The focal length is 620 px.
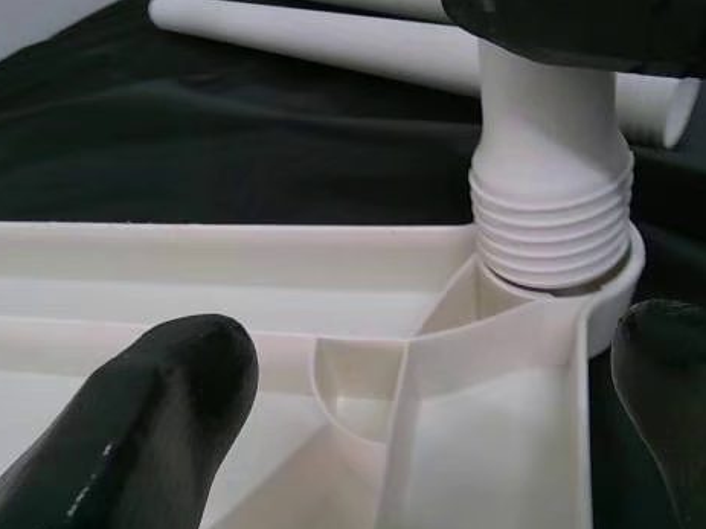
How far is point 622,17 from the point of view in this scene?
0.121m

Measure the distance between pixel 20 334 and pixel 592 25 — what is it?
0.754 feet

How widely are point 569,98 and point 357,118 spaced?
0.221m

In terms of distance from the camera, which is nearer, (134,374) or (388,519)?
(134,374)

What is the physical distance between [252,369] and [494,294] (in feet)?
0.453

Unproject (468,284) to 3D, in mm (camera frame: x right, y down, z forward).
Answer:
(44, 8, 233)

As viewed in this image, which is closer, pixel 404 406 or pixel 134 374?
pixel 134 374

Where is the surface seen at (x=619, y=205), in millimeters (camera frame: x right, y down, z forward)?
(86, -19, 197)

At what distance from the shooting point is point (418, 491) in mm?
189

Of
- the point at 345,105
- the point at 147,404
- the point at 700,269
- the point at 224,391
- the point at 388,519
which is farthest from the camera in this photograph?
the point at 345,105

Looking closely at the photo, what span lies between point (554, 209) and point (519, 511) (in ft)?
0.304

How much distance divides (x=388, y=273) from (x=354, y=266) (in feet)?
0.048

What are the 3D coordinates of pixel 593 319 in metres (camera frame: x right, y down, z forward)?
(0.082, 0.019, 0.205)

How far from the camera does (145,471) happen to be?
0.065m

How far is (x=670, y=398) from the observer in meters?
0.082

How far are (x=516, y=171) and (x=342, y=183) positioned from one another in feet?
0.492

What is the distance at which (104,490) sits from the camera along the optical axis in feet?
0.195

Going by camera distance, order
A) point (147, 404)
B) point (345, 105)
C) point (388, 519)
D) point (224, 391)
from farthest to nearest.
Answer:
point (345, 105), point (388, 519), point (224, 391), point (147, 404)

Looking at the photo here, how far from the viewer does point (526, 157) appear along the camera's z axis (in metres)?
0.190

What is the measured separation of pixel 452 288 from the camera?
231mm

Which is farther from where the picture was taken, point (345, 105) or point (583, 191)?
point (345, 105)

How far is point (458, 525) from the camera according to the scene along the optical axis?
0.586 ft

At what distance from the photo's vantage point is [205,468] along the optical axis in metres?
0.086
